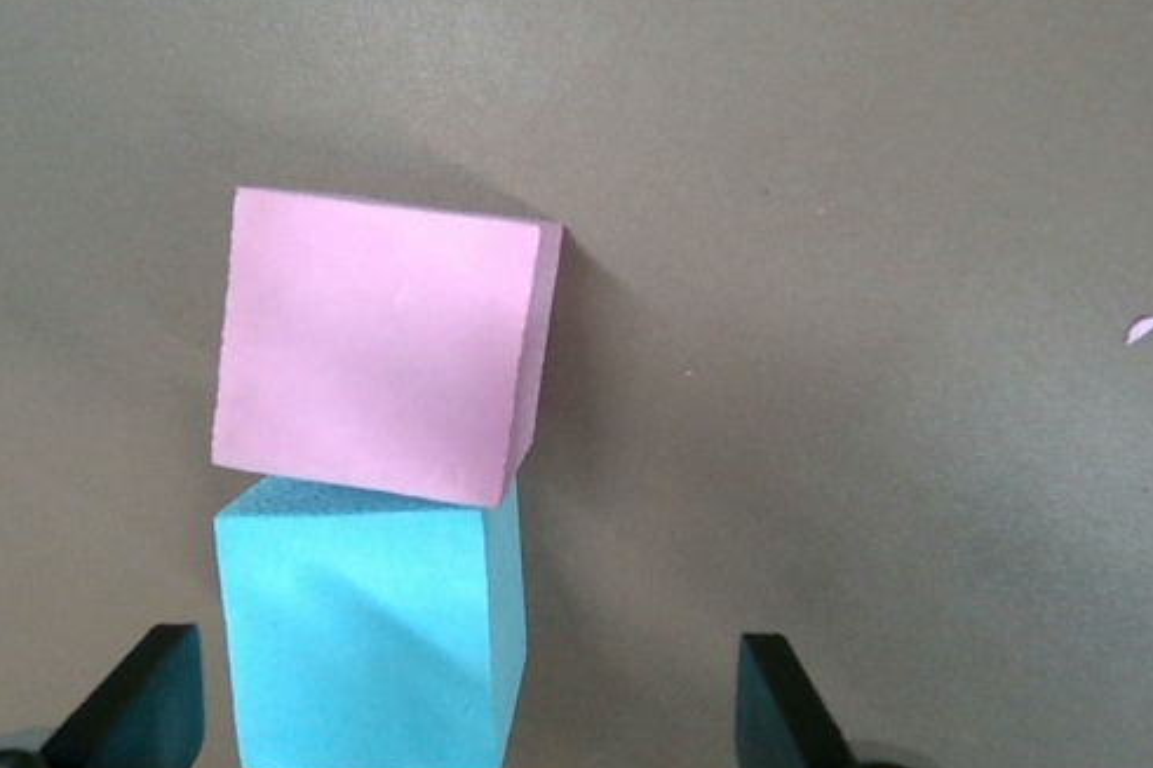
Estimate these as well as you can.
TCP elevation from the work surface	8.7 centimeters
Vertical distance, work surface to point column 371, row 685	5.8 centimeters
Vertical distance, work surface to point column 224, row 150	0.0 centimeters
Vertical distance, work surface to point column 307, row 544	5.8 centimeters
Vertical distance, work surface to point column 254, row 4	0.0 centimeters
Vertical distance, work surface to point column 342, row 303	5.8 centimeters
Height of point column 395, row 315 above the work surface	5.9 centimeters
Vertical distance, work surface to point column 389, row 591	5.8 centimeters
